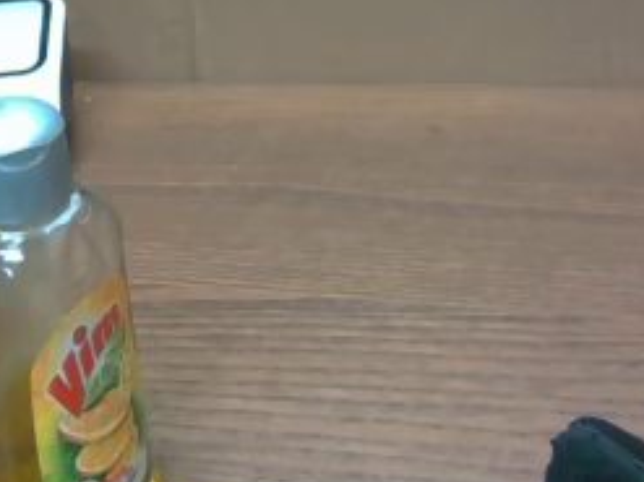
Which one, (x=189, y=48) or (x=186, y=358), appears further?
(x=189, y=48)

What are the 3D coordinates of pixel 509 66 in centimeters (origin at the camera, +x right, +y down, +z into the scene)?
(12.5, -12.1, 60.8)

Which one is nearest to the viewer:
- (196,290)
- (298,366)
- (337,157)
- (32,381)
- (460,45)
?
(32,381)

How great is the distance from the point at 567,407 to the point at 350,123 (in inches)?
10.38

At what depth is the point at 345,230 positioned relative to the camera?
1.513 feet

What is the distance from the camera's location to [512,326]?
1.305 ft

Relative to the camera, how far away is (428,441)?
340mm

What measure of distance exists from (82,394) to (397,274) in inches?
8.62

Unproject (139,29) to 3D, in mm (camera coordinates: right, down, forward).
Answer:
(-137, -159, 617)

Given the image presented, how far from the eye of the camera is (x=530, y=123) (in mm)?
565

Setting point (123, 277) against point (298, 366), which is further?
point (298, 366)

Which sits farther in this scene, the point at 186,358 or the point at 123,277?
the point at 186,358

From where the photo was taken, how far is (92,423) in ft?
0.799

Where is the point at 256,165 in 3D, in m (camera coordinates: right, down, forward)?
(-0.041, -0.046, 0.521)

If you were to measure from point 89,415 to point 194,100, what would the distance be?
1.303ft

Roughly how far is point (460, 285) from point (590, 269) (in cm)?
6.2

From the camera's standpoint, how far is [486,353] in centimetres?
38.2

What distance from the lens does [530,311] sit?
40.7 cm

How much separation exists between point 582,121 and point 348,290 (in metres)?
0.233

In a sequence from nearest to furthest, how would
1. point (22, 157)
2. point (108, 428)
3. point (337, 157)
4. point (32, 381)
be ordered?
point (22, 157) → point (32, 381) → point (108, 428) → point (337, 157)

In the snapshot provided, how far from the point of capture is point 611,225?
0.465 metres

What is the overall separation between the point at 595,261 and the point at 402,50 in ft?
0.763

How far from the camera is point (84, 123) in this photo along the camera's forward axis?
1.889 ft
